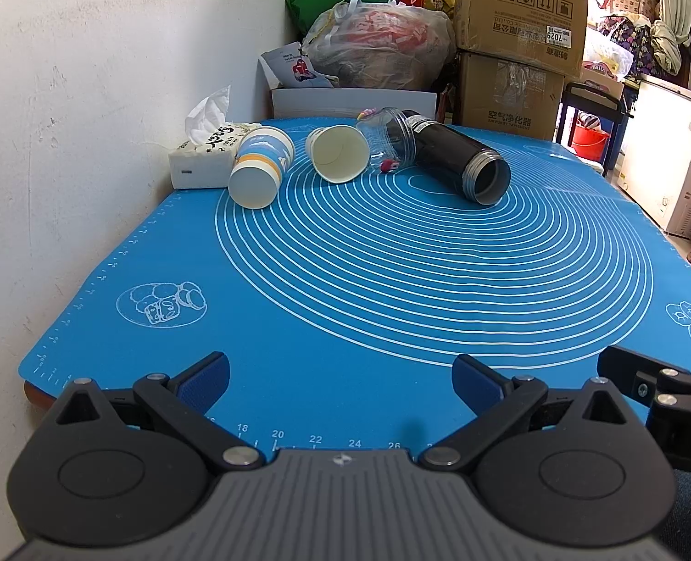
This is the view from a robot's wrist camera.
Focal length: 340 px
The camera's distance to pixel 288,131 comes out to 59.3 centimetres.
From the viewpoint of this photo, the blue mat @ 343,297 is 24.1 centimetres away.
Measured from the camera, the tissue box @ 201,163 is 36.7 centimetres away.
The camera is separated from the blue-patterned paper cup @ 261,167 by 31.4 centimetres.
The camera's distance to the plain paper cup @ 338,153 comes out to 37.8 centimetres.
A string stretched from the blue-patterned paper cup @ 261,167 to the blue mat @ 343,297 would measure 16.2 centimetres.
